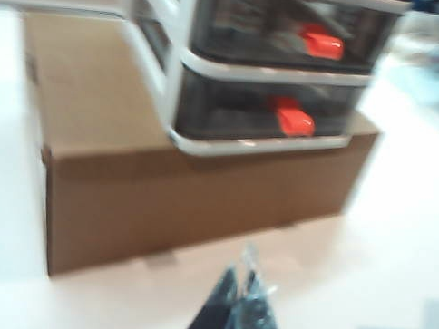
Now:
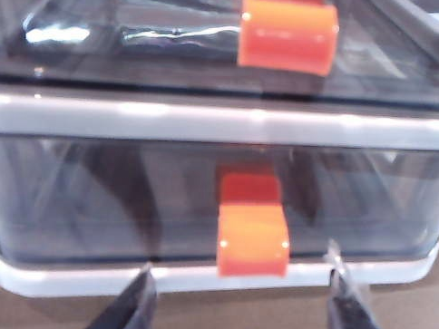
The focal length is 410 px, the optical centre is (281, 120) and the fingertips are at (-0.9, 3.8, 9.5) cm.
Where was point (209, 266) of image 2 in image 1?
[270, 138]
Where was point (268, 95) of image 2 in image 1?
[306, 65]
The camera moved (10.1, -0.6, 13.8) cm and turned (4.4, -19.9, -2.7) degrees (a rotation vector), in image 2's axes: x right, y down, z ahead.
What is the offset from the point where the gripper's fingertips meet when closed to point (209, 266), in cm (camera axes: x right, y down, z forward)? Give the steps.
In image 1: (270, 138)
Lens distortion: small
With the camera's turn undone = (270, 138) rotated by (-4.4, 19.9, 2.7) degrees = (416, 175)
Shift in x = 416 − 209 = 207 px
Pixels from centre = 416 − 281 = 135 px
Depth = (focal length × move right − pixels from centre × move ahead) / shift = (410 × 10.1 − 135 × 13.8) / 207 = (4141 − 1863) / 207 = 2278 / 207 = 11.0 cm
Right of the camera = (x − centre x) × depth / focal length = (209 − 281) × 11.0 / 410 = -1.9 cm
Down from the camera = (y − centre y) × depth / focal length = (266 − 120) × 11.0 / 410 = 3.9 cm
Offset = (right, down, depth) − fingertips = (-1.9, 3.9, 11.0) − (-0.9, 3.8, 9.5) = (-1.0, 0.1, 1.5) cm
Is that point where the fingertips would close? maybe
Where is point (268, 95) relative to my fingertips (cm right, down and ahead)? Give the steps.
In image 1: (306, 65)
Lens distortion: small
With the camera's turn undone = (306, 65) rotated by (-4.4, 19.9, 2.7) degrees = (460, 99)
Shift in x = 460 − 268 = 192 px
Pixels from centre = 460 − 281 = 179 px
Depth = (focal length × move right − pixels from centre × move ahead) / shift = (410 × 10.1 − 179 × 13.8) / 192 = (4141 − 2470.2) / 192 = 1670.8 / 192 = 8.7 cm
Right of the camera = (x − centre x) × depth / focal length = (268 − 281) × 8.7 / 410 = -0.3 cm
Down from the camera = (y − centre y) × depth / focal length = (95 − 120) × 8.7 / 410 = -0.5 cm
Offset = (right, down, depth) − fingertips = (-0.3, -0.5, 8.7) − (-0.9, 3.8, 9.5) = (0.6, -4.3, -0.8) cm
Is that point where the fingertips would close? no
